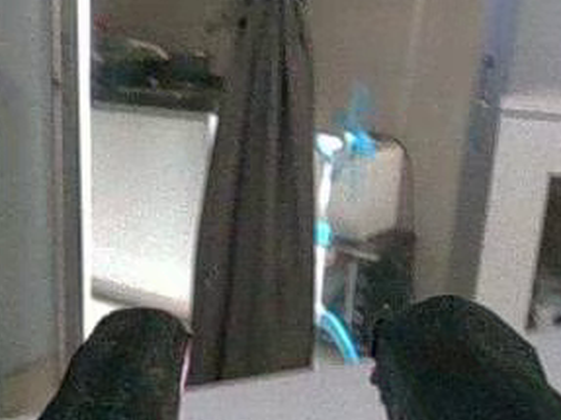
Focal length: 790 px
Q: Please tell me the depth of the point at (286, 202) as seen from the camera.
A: About 1.32 m.
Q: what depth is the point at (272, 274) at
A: About 1.34 m.
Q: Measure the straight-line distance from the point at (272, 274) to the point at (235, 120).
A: About 0.27 m.
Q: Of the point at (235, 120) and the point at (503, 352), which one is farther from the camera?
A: The point at (235, 120).
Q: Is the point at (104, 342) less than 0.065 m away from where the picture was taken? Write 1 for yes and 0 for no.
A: 0
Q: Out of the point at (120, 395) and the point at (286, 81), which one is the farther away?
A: The point at (286, 81).
